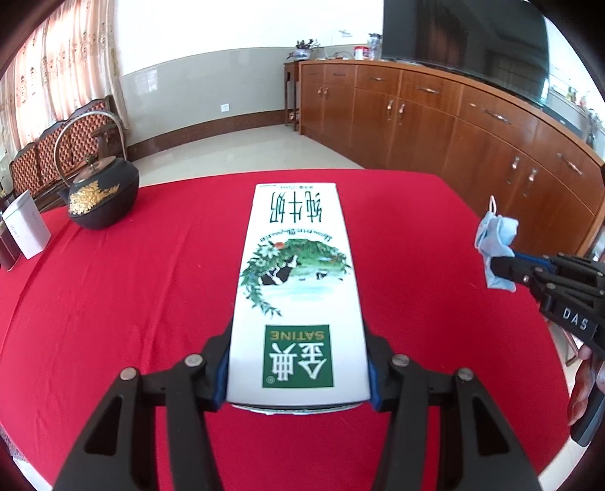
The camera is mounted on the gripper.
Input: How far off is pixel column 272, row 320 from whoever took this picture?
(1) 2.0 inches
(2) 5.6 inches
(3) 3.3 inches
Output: 3
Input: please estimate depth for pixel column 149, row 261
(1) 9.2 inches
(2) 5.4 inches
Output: 1
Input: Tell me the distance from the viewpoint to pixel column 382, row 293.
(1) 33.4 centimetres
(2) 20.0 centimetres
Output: 2
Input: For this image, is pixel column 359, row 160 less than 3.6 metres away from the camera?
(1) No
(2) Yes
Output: 2
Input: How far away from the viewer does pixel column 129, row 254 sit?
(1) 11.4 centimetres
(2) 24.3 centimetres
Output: 2
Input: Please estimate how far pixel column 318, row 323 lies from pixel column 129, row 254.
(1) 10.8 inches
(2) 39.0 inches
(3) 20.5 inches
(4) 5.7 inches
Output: 1
